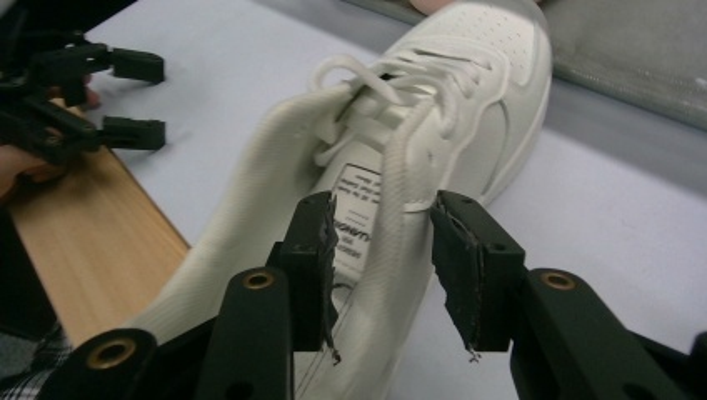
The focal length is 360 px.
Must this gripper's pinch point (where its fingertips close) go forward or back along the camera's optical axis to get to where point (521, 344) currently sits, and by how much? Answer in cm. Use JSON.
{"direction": "back", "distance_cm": 4.0}

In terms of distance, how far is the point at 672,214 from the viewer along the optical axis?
0.591 feet

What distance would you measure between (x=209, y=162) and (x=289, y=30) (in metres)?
0.15

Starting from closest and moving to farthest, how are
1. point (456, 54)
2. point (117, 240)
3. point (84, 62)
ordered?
1. point (456, 54)
2. point (117, 240)
3. point (84, 62)

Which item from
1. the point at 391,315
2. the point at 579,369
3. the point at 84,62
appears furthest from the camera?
the point at 84,62

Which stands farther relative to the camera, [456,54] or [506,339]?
[456,54]

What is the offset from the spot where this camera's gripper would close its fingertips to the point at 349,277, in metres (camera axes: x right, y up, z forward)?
(-0.010, -0.024, 0.029)

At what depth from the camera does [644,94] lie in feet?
0.69

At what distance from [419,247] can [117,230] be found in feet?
0.83

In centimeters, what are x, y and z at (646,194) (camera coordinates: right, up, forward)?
(15.3, 0.3, 18.8)

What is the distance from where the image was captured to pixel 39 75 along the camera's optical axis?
0.842ft

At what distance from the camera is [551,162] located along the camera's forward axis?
0.684 feet

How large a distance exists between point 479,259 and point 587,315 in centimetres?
2.1

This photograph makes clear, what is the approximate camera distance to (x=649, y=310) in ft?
0.53

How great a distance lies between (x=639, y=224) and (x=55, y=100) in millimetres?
417

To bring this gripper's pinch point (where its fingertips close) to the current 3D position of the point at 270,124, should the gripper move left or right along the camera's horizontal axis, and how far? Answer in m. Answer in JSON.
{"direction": "left", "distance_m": 0.039}

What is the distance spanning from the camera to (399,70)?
156 millimetres

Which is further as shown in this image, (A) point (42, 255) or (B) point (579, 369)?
(A) point (42, 255)

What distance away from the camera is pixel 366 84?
15.0 cm

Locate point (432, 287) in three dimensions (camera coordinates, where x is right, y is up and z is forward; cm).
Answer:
(4.1, -4.5, 18.5)

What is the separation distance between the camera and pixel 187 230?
234 millimetres

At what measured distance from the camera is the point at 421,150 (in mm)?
119

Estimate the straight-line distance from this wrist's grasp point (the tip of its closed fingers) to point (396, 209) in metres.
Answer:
0.006

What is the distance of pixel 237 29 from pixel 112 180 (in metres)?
0.18

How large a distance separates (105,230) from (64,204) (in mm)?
59

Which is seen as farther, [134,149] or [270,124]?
[134,149]

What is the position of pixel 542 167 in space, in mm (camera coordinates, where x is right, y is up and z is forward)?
(109, 18, 208)
